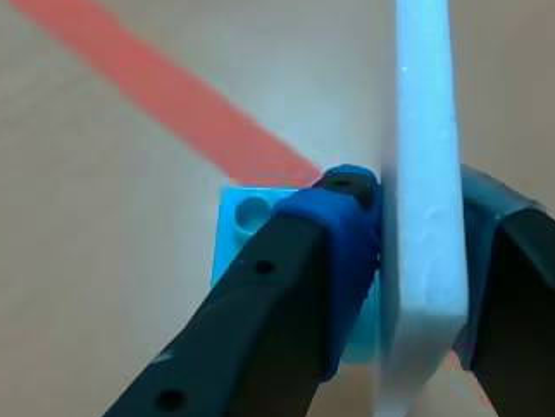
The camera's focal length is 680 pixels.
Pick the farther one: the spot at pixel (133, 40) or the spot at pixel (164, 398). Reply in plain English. The spot at pixel (133, 40) is further.
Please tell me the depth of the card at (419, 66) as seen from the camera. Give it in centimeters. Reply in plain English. Estimated at 10.8 centimeters.
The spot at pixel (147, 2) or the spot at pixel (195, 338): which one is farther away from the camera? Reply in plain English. The spot at pixel (147, 2) is farther.
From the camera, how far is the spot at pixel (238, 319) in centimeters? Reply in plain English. 9.7 centimeters or so.
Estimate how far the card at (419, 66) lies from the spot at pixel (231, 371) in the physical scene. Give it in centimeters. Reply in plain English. I get 5.6 centimeters.
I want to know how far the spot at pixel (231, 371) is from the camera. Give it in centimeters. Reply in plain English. Estimated at 8.7 centimeters.
